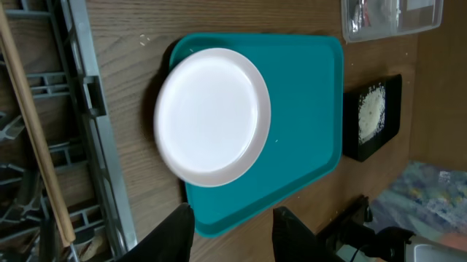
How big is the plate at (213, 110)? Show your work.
Real size: about 19.1 cm
Opposite edges: (212, 49), (212, 186)
Size in the image = 186 - 49 = 137 px
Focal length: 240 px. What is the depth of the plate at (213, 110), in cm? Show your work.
Depth = focal length * real size / size in the image = 240 * 19.1 / 137 = 33.5 cm
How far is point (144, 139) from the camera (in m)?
0.30
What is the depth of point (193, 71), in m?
0.30
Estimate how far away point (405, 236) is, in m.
0.53
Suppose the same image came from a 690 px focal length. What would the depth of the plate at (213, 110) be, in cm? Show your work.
Depth = focal length * real size / size in the image = 690 * 19.1 / 137 = 96.2 cm
